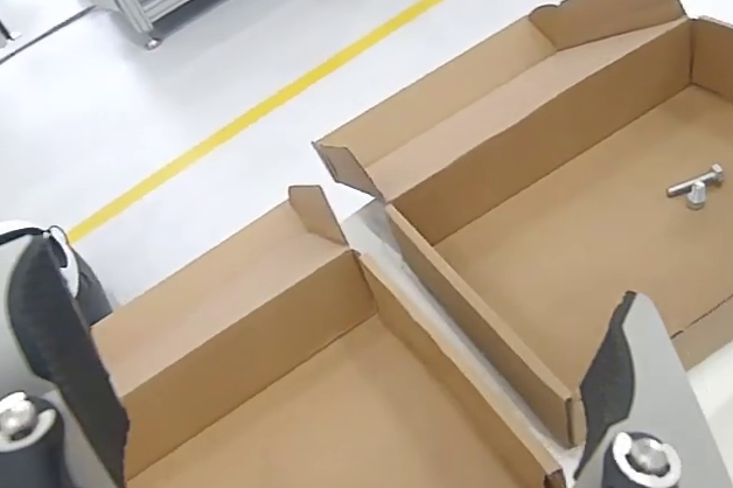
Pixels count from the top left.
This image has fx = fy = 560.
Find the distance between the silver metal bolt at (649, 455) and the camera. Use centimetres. 8.1 centimeters
